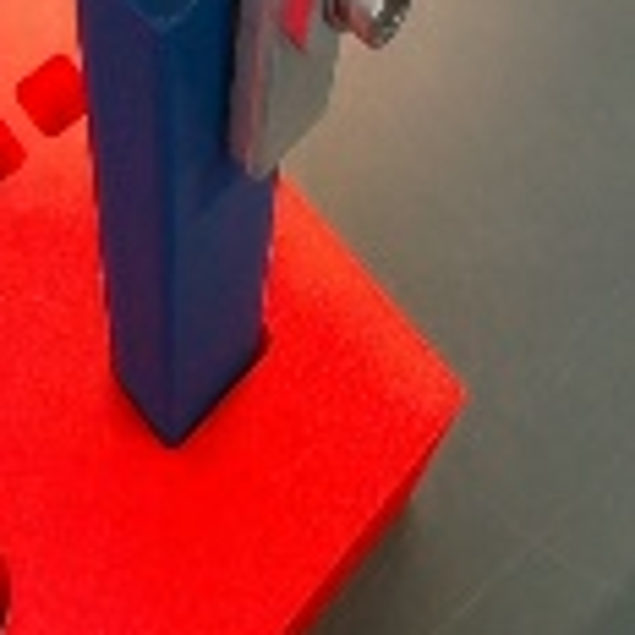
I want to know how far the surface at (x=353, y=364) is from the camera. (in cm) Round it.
Its depth is about 21 cm.
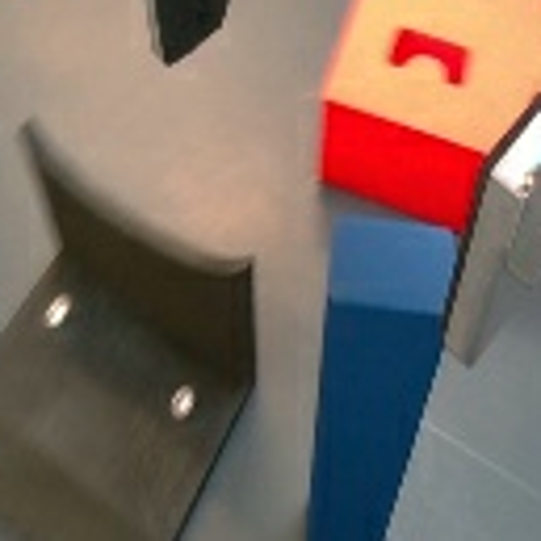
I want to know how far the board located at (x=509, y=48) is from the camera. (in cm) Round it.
Its depth is about 36 cm.
